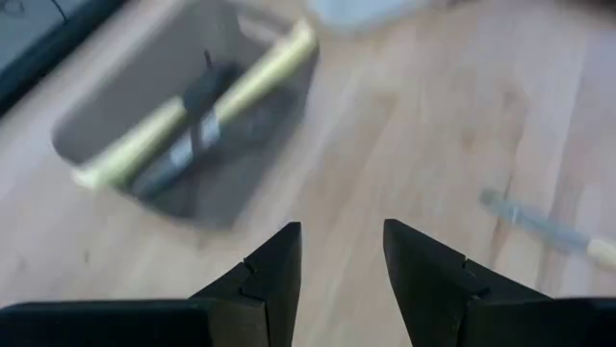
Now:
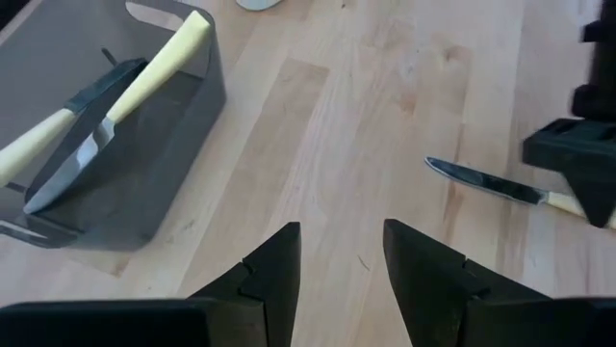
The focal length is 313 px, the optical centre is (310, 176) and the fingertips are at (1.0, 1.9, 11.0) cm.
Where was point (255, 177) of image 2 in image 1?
[323, 188]
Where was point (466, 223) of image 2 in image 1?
[509, 256]
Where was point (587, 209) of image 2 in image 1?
out of view
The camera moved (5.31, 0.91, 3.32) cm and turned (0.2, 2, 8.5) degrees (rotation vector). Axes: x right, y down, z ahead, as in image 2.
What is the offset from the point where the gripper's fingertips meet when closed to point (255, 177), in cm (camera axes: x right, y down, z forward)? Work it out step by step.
In image 1: (323, 188)
Lens distortion: small
With the camera's turn undone = (323, 188) rotated by (-0.2, -2, -8.5) degrees = (314, 188)
Disparity in x = 314 - 255 = 59 px
Pixels from centre = 314 - 310 = 4 px
Depth = (focal length · move right - pixels from centre · move ahead) / disparity = (313 · 5.31 - 4 · 3.32) / 59 = (1662.03 - 13.28) / 59 = 1648.75 / 59 = 27.9 cm
Right of the camera = (x - centre x) · depth / focal length = (255 - 310) · 27.9 / 313 = -4.9 cm
Down from the camera = (y - centre y) · depth / focal length = (177 - 176) · 27.9 / 313 = 0.1 cm
From the fingertips = (right, down, depth) - fingertips = (-4.9, 0.1, 27.9) - (1.0, 1.9, 11.0) = (-5.9, -1.8, 16.9) cm
Between the fingers? no
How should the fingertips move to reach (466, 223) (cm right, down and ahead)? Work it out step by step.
In image 1: (509, 256)
Lens distortion: small
With the camera's turn undone = (509, 256) rotated by (-0.2, -2, -8.5) degrees = (504, 227)
Disparity in x = 504 - 466 = 38 px
Pixels from centre = 504 - 310 = 194 px
Depth = (focal length · move right - pixels from centre · move ahead) / disparity = (313 · 5.31 - 194 · 3.32) / 38 = (1662.03 - 644.08) / 38 = 1017.95 / 38 = 26.8 cm
Right of the camera = (x - centre x) · depth / focal length = (466 - 310) · 26.8 / 313 = 13.4 cm
Down from the camera = (y - centre y) · depth / focal length = (223 - 176) · 26.8 / 313 = 4.0 cm
From the fingertips = (right, down, depth) - fingertips = (13.4, 4.0, 26.8) - (1.0, 1.9, 11.0) = (12.4, 2.1, 15.8) cm
Between the fingers? no
